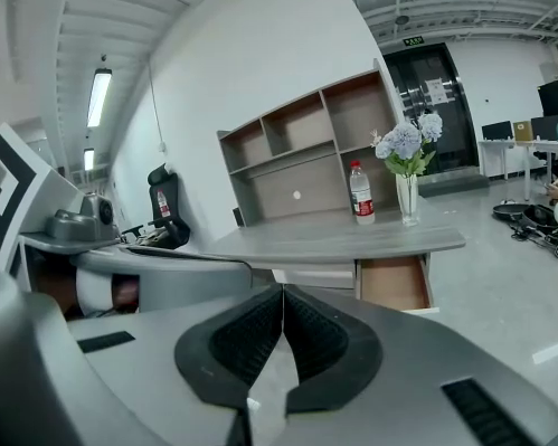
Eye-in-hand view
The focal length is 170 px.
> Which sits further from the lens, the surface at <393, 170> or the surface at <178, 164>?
Of the surface at <178, 164> and the surface at <393, 170>, the more distant from the viewpoint is the surface at <178, 164>.
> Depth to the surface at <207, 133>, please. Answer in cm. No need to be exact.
The surface at <207, 133> is at a depth of 109 centimeters.
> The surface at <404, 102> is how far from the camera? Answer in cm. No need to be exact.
The photo places the surface at <404, 102> at a depth of 208 centimeters.
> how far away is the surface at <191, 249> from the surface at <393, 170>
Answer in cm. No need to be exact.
The distance from the surface at <393, 170> to the surface at <191, 249> is 196 centimeters.
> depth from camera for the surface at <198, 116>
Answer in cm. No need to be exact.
The estimated depth of the surface at <198, 116> from the camera is 107 centimeters.
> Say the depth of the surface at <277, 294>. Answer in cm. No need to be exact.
The depth of the surface at <277, 294> is 10 centimeters.
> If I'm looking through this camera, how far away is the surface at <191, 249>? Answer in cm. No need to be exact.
The depth at the surface at <191, 249> is 179 centimeters.
